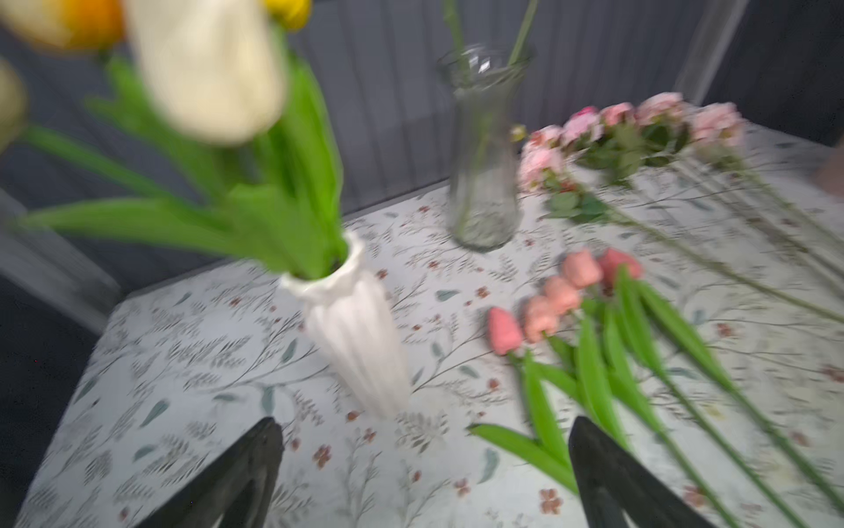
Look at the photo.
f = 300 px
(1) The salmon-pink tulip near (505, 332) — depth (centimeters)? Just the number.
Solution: 30.0
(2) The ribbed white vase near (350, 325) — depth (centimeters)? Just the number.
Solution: 18.8
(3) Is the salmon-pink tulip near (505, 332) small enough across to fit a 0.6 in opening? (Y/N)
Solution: N
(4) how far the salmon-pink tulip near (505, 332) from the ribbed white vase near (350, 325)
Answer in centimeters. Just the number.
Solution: 17.4
